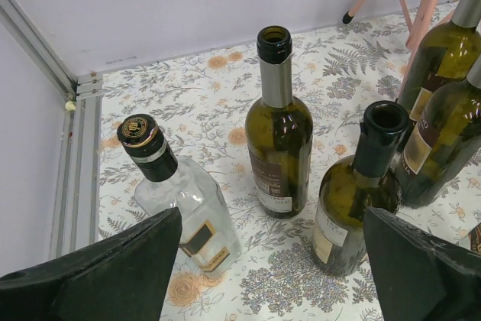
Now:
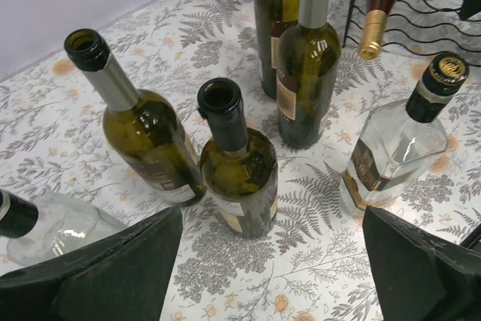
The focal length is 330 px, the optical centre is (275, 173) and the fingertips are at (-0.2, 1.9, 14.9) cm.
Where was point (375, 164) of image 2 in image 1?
out of view
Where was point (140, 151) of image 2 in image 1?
[268, 149]
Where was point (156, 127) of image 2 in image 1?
[292, 132]
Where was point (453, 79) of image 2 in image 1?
out of view
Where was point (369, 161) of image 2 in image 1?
out of view
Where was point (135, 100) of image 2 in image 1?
[287, 102]
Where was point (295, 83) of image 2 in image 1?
[435, 138]
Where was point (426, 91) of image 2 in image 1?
out of view
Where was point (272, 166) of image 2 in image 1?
[392, 208]
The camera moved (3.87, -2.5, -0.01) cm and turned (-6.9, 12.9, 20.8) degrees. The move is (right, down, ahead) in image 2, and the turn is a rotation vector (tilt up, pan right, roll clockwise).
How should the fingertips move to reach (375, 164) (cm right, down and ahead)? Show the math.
In image 1: out of view, so can't triangulate
Estimated depth ~ 33.9 cm
Right of the camera = (x - centre x) * depth / focal length = (375 - 275) * 33.9 / 330 = 10.3 cm
Down from the camera = (y - centre y) * depth / focal length = (164 - 173) * 33.9 / 330 = -0.9 cm
Offset = (right, down, depth) - fingertips = (10.3, -0.9, 33.9) - (-0.2, 1.9, 14.9) = (10.5, -2.8, 19.0) cm
Would the fingertips close on that exact spot? no
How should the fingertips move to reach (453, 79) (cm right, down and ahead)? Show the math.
In image 1: out of view, so can't triangulate
Estimated depth ~ 23.3 cm
Right of the camera = (x - centre x) * depth / focal length = (453 - 275) * 23.3 / 330 = 12.6 cm
Down from the camera = (y - centre y) * depth / focal length = (79 - 173) * 23.3 / 330 = -6.6 cm
Offset = (right, down, depth) - fingertips = (12.6, -6.6, 23.3) - (-0.2, 1.9, 14.9) = (12.8, -8.5, 8.4) cm
Would the fingertips close on that exact spot? no
